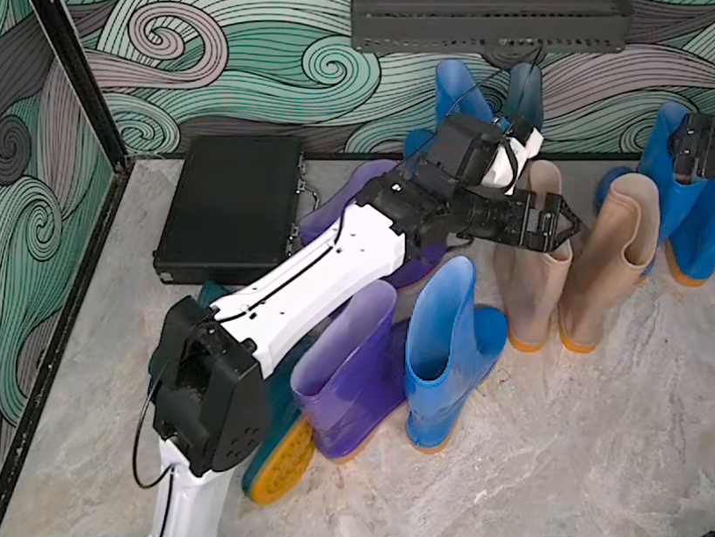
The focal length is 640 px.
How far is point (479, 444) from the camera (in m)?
0.884
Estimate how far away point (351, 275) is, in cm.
56.5
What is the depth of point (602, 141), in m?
1.254
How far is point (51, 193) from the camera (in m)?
1.049
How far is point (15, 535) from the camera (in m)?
0.808
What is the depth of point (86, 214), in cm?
116.1
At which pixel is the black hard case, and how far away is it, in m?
(237, 200), 1.098 m
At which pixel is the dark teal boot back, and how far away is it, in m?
(524, 105), 1.036 m
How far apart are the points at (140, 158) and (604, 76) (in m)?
0.892
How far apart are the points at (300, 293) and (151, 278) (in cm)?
59.2
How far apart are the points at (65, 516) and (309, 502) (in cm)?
31.4
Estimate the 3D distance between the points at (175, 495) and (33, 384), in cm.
56.3
